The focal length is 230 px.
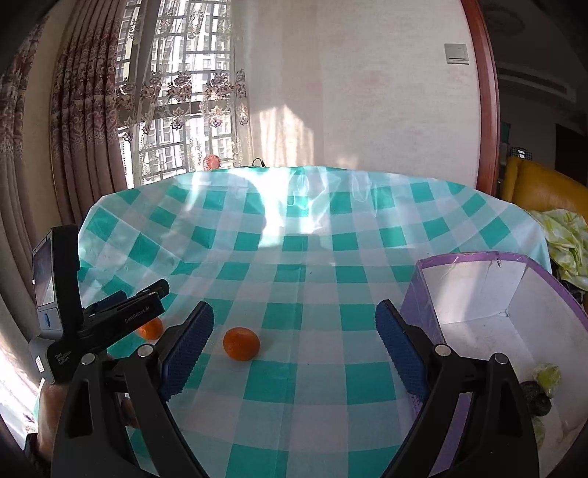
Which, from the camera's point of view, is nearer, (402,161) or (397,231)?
(397,231)

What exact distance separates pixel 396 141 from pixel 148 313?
0.944 metres

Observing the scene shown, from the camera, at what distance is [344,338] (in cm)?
28.2

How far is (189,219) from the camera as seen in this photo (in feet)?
1.745

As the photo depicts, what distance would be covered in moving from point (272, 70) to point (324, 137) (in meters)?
0.453

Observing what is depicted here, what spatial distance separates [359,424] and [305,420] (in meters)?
0.056

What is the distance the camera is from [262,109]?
1031 mm

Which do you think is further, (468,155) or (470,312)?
(468,155)

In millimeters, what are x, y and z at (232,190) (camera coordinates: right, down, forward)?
(-170, -143, 579)

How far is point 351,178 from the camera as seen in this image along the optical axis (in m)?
0.555

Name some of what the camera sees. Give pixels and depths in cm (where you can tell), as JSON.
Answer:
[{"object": "yellow seat", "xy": [543, 187]}, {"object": "purple box", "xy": [474, 257], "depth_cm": 23.8}]

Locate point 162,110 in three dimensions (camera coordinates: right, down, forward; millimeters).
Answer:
(-731, -733, 923)

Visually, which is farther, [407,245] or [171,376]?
[407,245]

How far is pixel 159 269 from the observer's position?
1.389ft

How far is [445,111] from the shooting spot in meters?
0.563

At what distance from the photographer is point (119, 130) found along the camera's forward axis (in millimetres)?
735

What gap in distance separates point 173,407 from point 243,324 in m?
0.159

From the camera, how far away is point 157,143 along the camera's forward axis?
1011 millimetres
